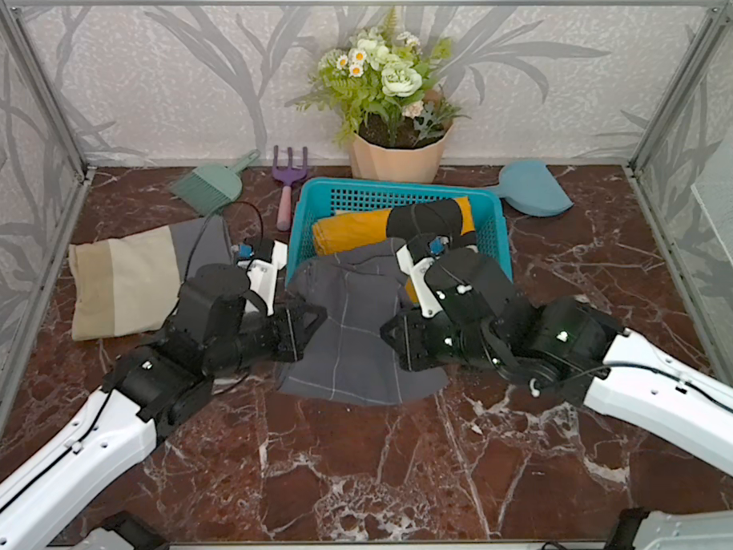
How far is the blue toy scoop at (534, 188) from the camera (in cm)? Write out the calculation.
Opposite edges: (500, 168), (568, 207)
True size ≈ 15.4 cm
Size in the image = √((568 − 500)² + (207 − 168)²) = 78 px
Focal length ≈ 590 px
Distance = focal length × true size / size in the image = 590 × 15.4 / 78 = 116.5 cm
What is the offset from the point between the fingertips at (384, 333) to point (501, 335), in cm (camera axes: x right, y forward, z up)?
9.0, -20.2, 3.9
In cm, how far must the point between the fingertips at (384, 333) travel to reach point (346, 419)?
22.7
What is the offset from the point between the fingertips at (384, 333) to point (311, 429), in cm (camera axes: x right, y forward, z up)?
-9.8, 13.9, -17.2
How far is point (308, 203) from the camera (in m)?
1.05
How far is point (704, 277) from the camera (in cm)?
108.5
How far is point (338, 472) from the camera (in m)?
0.84
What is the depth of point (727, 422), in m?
0.44
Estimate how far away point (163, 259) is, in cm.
105.9
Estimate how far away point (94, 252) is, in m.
1.05
